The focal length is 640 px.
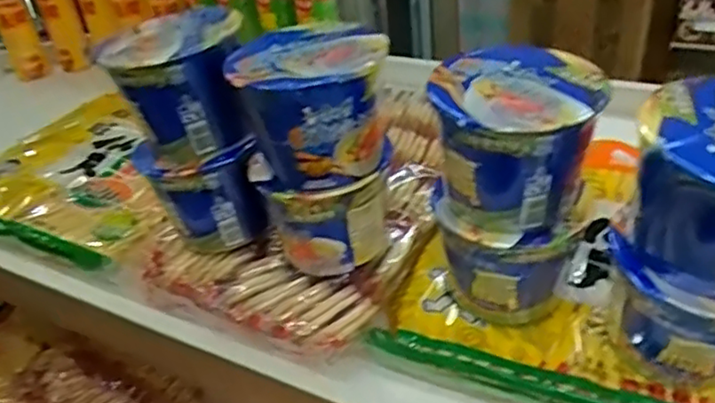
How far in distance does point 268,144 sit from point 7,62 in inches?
56.83

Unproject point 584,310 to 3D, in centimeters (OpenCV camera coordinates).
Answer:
(20.3, 9.7, 57.7)

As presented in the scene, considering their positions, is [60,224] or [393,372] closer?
[393,372]

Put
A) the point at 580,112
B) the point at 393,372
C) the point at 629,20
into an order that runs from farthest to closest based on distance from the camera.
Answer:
the point at 629,20 > the point at 393,372 > the point at 580,112

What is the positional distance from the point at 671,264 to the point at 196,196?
413 millimetres

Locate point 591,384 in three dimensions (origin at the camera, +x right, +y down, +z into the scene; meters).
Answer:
(0.188, 0.147, 0.519)

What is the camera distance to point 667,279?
45.4cm

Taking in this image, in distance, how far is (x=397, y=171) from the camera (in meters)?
0.749

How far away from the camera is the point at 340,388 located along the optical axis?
54.3 centimetres

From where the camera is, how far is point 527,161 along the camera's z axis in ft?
1.520

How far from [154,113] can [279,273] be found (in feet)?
0.637

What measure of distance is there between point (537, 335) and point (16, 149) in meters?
0.900

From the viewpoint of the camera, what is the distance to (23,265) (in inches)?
31.31

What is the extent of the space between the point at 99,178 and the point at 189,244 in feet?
1.048

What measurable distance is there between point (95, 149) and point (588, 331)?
0.795 meters

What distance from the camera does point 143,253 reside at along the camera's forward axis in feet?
2.469

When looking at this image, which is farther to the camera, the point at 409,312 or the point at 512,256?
the point at 409,312

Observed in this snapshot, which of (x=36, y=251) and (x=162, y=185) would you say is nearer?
(x=162, y=185)

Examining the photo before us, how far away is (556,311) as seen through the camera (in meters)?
0.577

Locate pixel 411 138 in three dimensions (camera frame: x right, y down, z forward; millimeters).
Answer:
(66, -77, 789)

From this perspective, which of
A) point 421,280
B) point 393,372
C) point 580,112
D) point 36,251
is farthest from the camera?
point 36,251

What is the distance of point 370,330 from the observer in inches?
23.25

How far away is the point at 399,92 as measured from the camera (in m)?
0.908
